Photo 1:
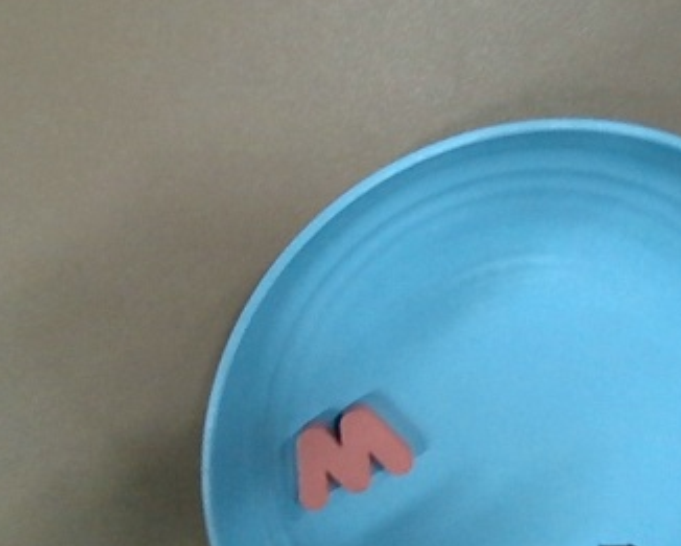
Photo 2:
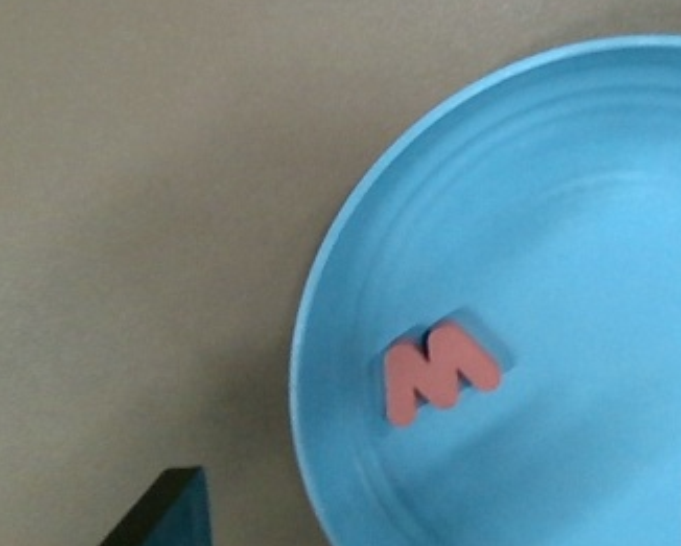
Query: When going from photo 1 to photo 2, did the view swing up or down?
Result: down
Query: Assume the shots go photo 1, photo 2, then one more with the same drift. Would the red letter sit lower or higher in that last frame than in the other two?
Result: higher
